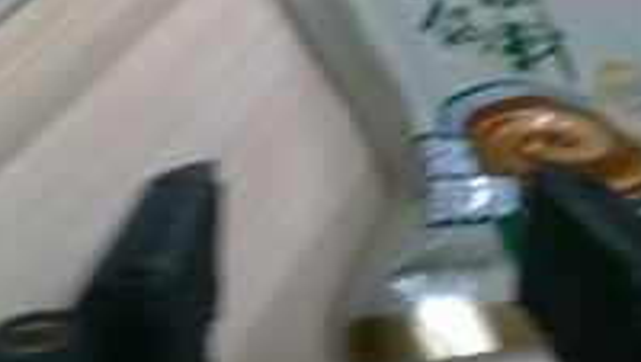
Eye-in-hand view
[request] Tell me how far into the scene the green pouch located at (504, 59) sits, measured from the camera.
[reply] Approximately 7.4 in
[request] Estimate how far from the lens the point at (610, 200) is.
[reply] Approximately 3.6 in
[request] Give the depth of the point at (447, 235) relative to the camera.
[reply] Approximately 6.0 in
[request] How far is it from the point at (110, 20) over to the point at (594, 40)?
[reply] Approximately 5.5 in
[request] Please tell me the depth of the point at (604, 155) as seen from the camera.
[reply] Approximately 6.9 in
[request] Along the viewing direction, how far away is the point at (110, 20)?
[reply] Approximately 7.4 in
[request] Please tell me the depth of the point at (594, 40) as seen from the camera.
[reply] Approximately 8.1 in
